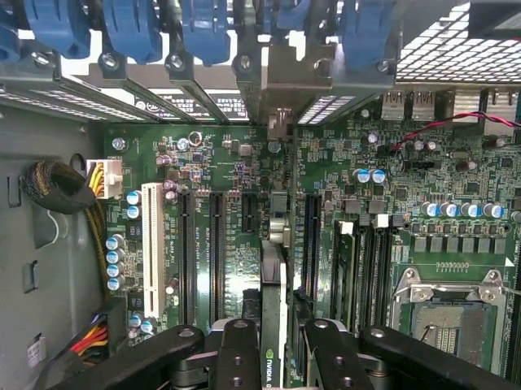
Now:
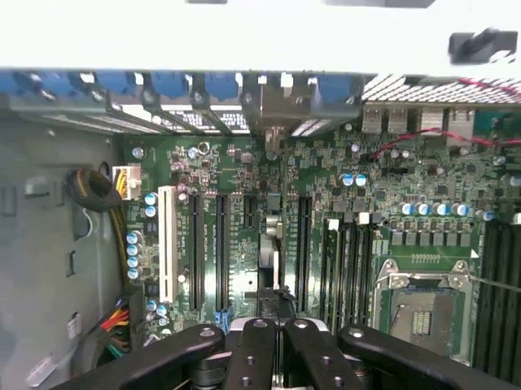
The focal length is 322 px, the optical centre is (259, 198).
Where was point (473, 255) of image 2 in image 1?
[507, 263]
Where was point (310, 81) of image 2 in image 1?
[329, 40]
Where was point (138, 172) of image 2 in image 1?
[119, 166]
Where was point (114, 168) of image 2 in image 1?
[88, 161]
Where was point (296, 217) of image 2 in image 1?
[303, 219]
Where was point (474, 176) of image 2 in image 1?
[510, 172]
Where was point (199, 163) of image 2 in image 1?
[190, 156]
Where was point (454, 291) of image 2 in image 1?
[485, 305]
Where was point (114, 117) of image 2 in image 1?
[73, 93]
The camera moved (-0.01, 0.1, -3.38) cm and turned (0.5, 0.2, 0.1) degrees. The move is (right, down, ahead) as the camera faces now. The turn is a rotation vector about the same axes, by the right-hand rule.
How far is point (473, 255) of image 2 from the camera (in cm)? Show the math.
Same point in image 1: (507, 263)
Lens distortion: small
With the camera's turn undone = (507, 263) rotated by (-0.5, -0.2, -0.1) degrees = (506, 265)
Shift in x = 506 - 473 = 33 px
Pixels from centre = 506 - 259 = 247 px
Depth = (focal length * move right - pixels from centre * move ahead) / shift = (322 * (-0.01) - 247 * (-3.38)) / 33 = (-3.22 - (-834.86)) / 33 = 831.64 / 33 = 25.2 cm
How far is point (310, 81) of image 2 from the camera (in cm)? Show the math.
Same point in image 1: (329, 40)
Lens distortion: small
With the camera's turn undone = (329, 40) rotated by (-0.5, -0.2, -0.1) degrees = (327, 43)
Shift in y = 43 - 81 = -38 px
Pixels from centre = 43 - 198 = -155 px
Depth = (focal length * move down - pixels from centre * move ahead) / shift = (322 * 0.1 - (-155) * (-3.38)) / (-38) = (32.2 - 523.9) / (-38) = -491.7 / (-38) = 12.9 cm
